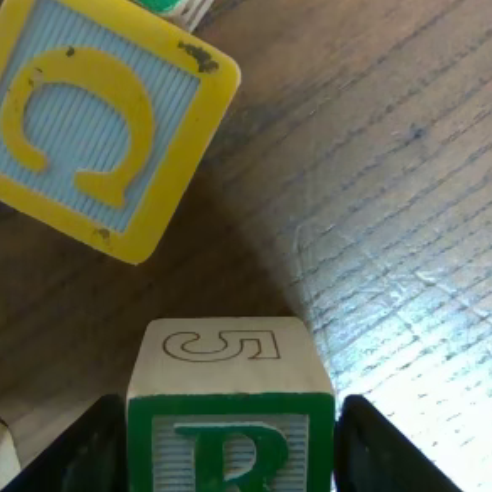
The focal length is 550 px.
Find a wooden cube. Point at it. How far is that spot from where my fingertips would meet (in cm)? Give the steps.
Where the fingertips would meet: pixel (221, 426), depth ≈ 9.5 cm
Wooden cube: pixel (231, 398), depth ≈ 7.5 cm
Forward = object depth - fingertip depth = 7.5 - 9.5 = -2.0 cm
Right of the fingertips ≈ 0.2 cm
Down from the fingertips ≈ -1.1 cm
Straight-line distance = √(forward² + right² + down²) = √((-2.0)² + 0.2² + (-1.1)²) = 2.3 cm
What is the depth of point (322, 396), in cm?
7.6
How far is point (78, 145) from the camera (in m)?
0.066
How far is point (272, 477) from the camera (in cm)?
7.7
